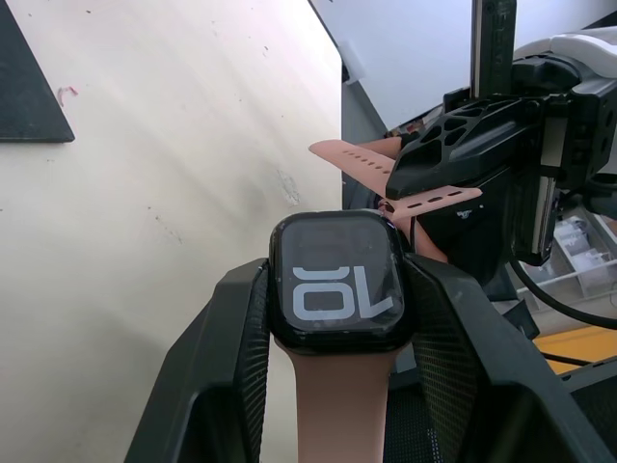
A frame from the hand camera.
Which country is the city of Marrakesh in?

Marrakesh is in Morocco.

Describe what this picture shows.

A black gripper holds a smartwatch with a pinkish strap beside a marked, pale tabletop, with another black mechanical device and some storage compartments at the right.

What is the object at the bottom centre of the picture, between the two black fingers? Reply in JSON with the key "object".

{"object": "smartwatch"}

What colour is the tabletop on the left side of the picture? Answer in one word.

White

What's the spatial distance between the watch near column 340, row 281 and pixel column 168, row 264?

2.9 inches

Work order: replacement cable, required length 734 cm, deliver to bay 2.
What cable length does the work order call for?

The work order calls for a cable length of 734 cm.

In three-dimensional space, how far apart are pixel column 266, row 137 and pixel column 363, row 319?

My estimate is 6.5 inches.

